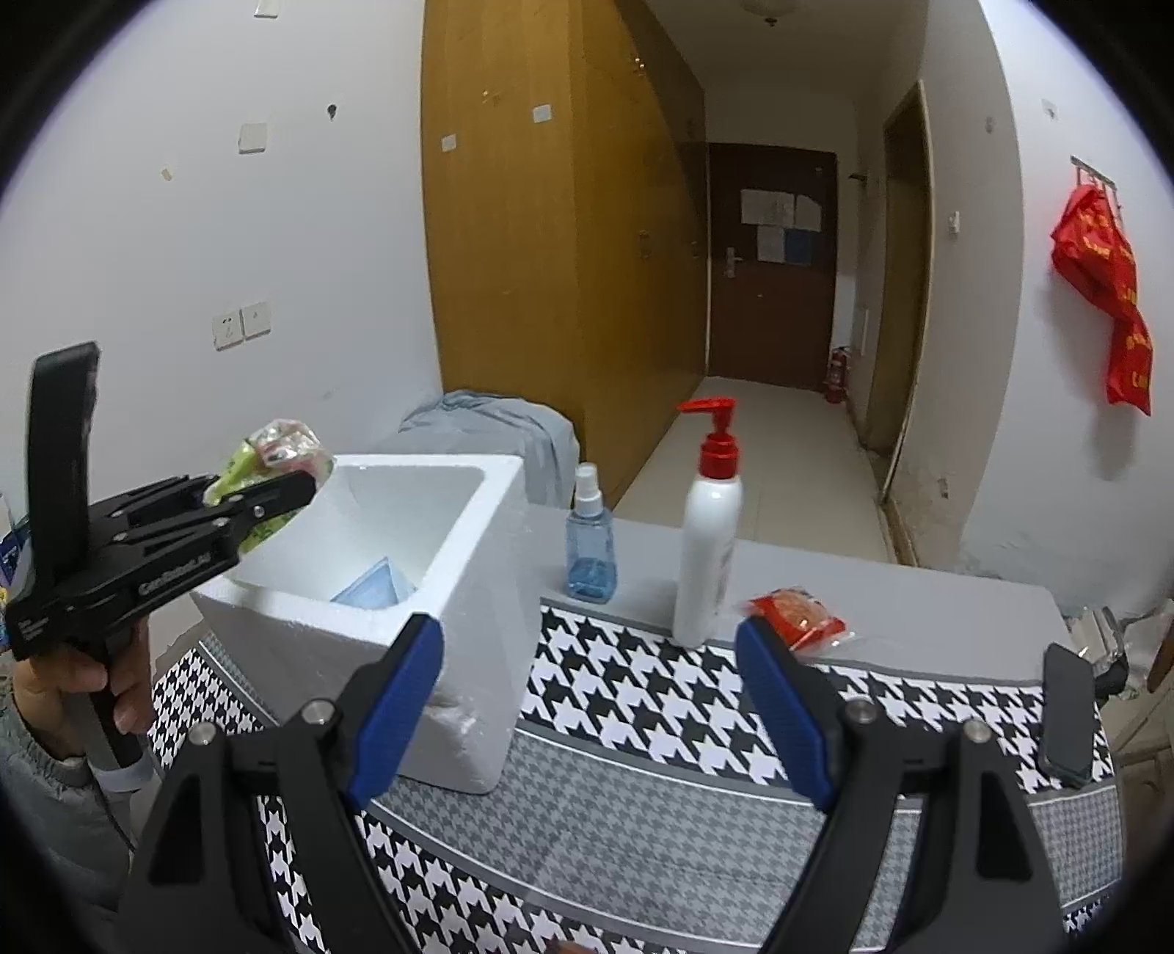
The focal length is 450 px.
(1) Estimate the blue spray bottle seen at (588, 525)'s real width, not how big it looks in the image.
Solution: It's about 3.9 cm across.
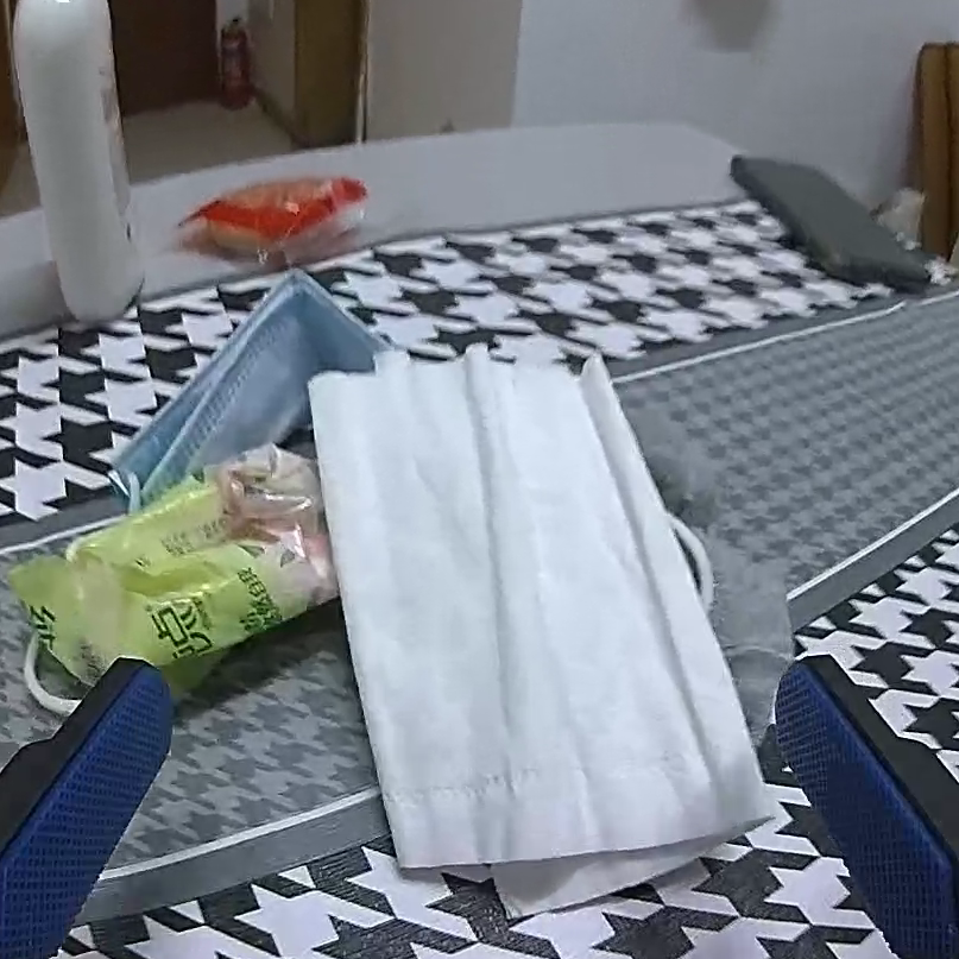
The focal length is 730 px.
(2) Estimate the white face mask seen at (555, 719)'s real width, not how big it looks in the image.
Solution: It's about 7.3 cm across.
